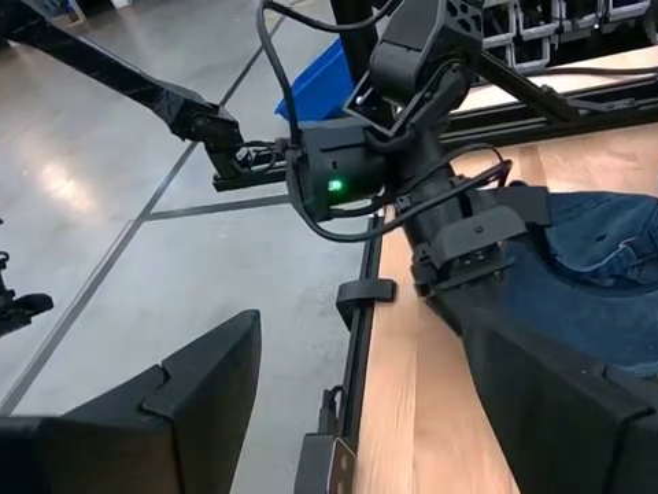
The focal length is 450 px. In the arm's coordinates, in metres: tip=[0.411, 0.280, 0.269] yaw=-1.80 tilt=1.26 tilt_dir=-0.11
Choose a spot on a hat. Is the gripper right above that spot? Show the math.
Hat: at (625, 261)
Where the gripper would land: below the image
Gap right in the image ≈ 0.176 m
Gap up in the image ≈ 0.208 m
Image right, in the arm's axes = (cos(yaw), sin(yaw)) = (cos(-1.80), sin(-1.80)) = (-0.227, -0.974)
Image up, in the arm's axes = (-sin(yaw), cos(yaw)) = (0.974, -0.227)
Move = gap right × image right + gap up × image up = 0.176 × (-0.227, -0.974) + 0.208 × (0.974, -0.227) = (0.163, -0.219) m
Goal = tip + move = (0.411, 0.280) + (0.163, -0.219) = (0.574, 0.061) m
Length of the move = √(0.163² + (-0.219)²) = 0.273 m
Lined up (within 0.02 m)? 0.273 ≥ 0.02, so no
